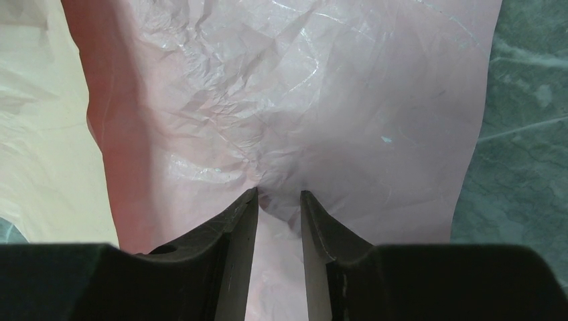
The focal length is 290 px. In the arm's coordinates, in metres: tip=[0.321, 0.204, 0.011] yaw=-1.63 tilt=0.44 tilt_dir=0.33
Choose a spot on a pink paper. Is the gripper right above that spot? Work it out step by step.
Pink paper: pixel (289, 96)
Where the gripper would land: (278, 194)
Error right in the picture ≈ 0.006 m
Error up in the picture ≈ 0.051 m
Picture right, in the arm's axes = (cos(yaw), sin(yaw)) = (cos(-1.63), sin(-1.63)) = (-0.059, -0.998)
Picture up, in the arm's axes = (-sin(yaw), cos(yaw)) = (0.998, -0.059)
Move = error right × picture right + error up × picture up = 0.006 × (-0.059, -0.998) + 0.051 × (0.998, -0.059) = (0.051, -0.009) m
Goal = tip + move = (0.321, 0.204) + (0.051, -0.009) = (0.372, 0.195) m
Distance to move = √(0.051² + (-0.009)²) = 0.052 m
Lined up (within 0.02 m)? 0.052 ≥ 0.02, so no
